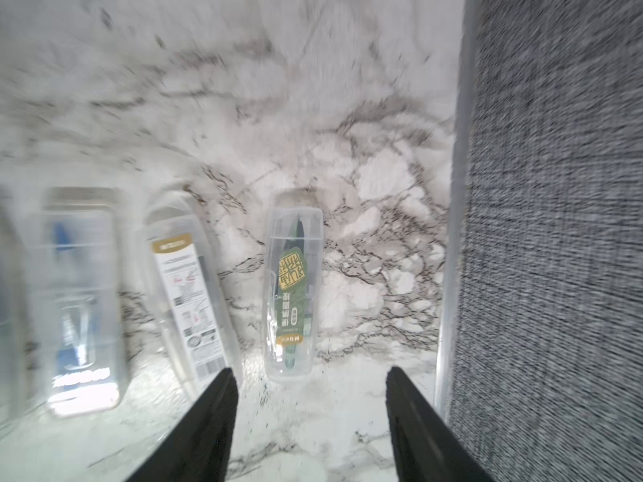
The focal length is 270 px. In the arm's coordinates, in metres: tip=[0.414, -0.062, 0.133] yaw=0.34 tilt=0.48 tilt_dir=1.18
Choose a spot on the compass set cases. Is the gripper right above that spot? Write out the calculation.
Compass set cases: at (295, 292)
Going straight down, the gripper lands at: (263, 286)
Gap right in the picture ≈ 0.026 m
Gap up in the picture ≈ -0.006 m
Picture right, in the arm's axes = (cos(yaw), sin(yaw)) = (cos(0.34), sin(0.34)) = (0.943, 0.333)
Picture up, in the arm's axes = (-sin(yaw), cos(yaw)) = (-0.333, 0.943)
Move = gap right × picture right + gap up × picture up = 0.026 × (0.943, 0.333) + (-0.006) × (-0.333, 0.943) = (0.027, 0.003) m
Target = tip + move = (0.414, -0.062) + (0.027, 0.003) = (0.441, -0.059) m
Length of the move = √(0.027² + 0.003²) = 0.027 m
Lined up (within 0.02 m)? 0.027 ≥ 0.02, so no
